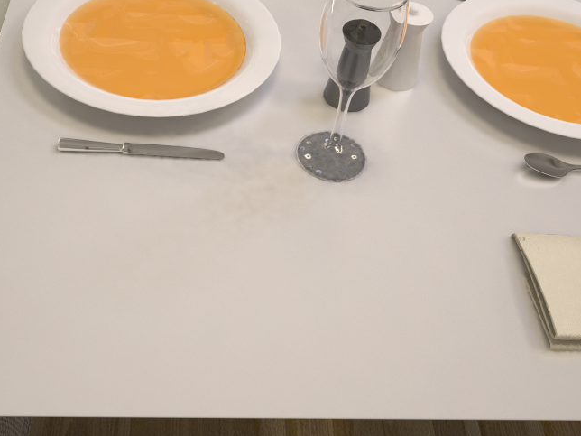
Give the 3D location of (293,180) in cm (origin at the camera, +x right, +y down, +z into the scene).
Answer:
(0, -4, 90)

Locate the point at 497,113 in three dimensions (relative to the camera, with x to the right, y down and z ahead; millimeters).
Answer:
(265, -134, 1024)

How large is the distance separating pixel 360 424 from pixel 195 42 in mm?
865

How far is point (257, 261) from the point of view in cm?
81

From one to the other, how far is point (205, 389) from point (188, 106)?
339mm

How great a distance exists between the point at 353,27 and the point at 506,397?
37cm

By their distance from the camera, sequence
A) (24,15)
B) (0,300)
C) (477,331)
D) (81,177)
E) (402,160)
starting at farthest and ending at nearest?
(24,15)
(402,160)
(81,177)
(477,331)
(0,300)

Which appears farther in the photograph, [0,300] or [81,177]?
[81,177]

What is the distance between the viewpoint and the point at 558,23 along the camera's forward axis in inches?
45.2

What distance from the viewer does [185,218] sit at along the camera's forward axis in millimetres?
838

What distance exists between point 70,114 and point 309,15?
15.0 inches

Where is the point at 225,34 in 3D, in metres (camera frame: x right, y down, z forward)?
(-0.09, -0.24, 1.03)

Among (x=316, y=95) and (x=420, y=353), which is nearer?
(x=420, y=353)

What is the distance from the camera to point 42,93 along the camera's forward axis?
0.93 m

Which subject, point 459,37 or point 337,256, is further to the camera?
point 459,37

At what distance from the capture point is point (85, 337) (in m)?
0.73

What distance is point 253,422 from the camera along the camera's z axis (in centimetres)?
153

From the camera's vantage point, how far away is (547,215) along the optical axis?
91 cm

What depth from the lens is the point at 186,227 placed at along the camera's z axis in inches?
32.7

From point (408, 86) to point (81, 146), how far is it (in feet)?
1.38

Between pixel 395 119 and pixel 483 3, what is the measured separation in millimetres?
277

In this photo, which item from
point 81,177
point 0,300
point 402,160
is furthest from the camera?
point 402,160

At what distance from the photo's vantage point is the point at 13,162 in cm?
86
